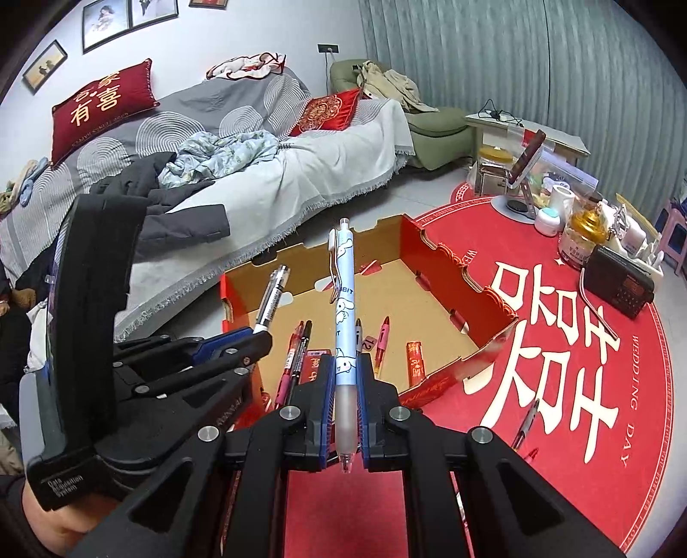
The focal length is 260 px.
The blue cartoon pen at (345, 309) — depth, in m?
0.130 meters

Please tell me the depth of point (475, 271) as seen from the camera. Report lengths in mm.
414 millimeters

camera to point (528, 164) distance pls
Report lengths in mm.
439 millimeters

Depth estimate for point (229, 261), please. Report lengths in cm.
90.0 centimeters

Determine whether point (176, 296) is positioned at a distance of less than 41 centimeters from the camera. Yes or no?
No

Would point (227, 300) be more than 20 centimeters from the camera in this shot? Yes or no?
Yes

